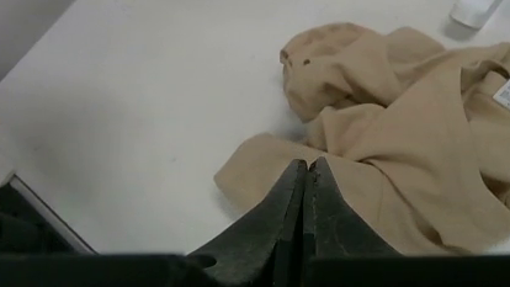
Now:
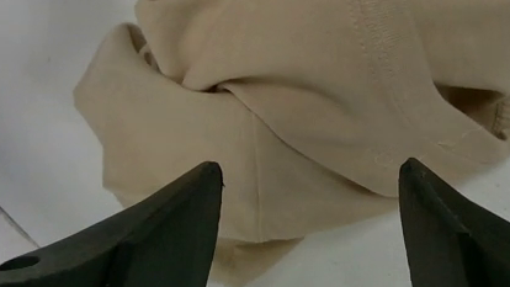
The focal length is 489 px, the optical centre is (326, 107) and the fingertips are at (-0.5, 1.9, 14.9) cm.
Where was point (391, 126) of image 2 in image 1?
[456, 192]
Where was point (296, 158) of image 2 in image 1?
[403, 206]
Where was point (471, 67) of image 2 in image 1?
[497, 164]
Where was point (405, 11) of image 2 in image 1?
[467, 131]
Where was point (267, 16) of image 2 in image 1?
[398, 125]
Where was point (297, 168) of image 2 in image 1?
[402, 212]
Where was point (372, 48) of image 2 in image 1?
[451, 147]
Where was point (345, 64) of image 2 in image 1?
[437, 154]
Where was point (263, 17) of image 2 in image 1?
[395, 126]
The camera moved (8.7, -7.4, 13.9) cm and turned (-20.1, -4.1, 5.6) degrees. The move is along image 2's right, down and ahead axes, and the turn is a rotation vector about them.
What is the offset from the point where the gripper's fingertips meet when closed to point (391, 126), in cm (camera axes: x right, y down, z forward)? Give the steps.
Same point in image 1: (456, 192)
Lens distortion: small
Corrected for the turn = (456, 192) rotated by (20.1, 4.1, -5.6) degrees = (495, 3)
Parallax in y = 3 - 126 = -123 px
Pixels from centre = 3 - 107 = -104 px
Depth = (focal length * move down - pixels from centre * move ahead) / parallax = (489 * (-7.4) - (-104) * 13.9) / (-123) = (-3618.6 - (-1445.6)) / (-123) = -2173 / (-123) = 17.7 cm
Right of the camera = (x - centre x) * depth / focal length = (391 - 326) * 17.7 / 489 = 2.4 cm
Down from the camera = (y - centre y) * depth / focal length = (126 - 107) * 17.7 / 489 = 0.7 cm
From the fingertips = (right, down, depth) - fingertips = (2.4, 0.7, 17.7) - (-0.5, 1.9, 14.9) = (2.9, -1.2, 2.8) cm
Would the fingertips close on that exact spot? no
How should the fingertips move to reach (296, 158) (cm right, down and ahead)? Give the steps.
Same point in image 1: (403, 206)
Lens distortion: small
Corrected for the turn = (403, 206) rotated by (20.1, 4.1, -5.6) degrees = (440, 23)
Parallax in x = 440 - 296 = 144 px
Pixels from centre = 440 - 326 = 114 px
Depth = (focal length * move right - pixels from centre * move ahead) / parallax = (489 * 8.7 - 114 * 13.9) / 144 = (4254.3 - 1584.6) / 144 = 2669.7 / 144 = 18.5 cm
Right of the camera = (x - centre x) * depth / focal length = (296 - 326) * 18.5 / 489 = -1.1 cm
Down from the camera = (y - centre y) * depth / focal length = (158 - 107) * 18.5 / 489 = 1.9 cm
From the fingertips = (right, down, depth) - fingertips = (-1.1, 1.9, 18.5) - (-0.5, 1.9, 14.9) = (-0.6, 0.0, 3.6) cm
Would the fingertips close on that exact spot? no
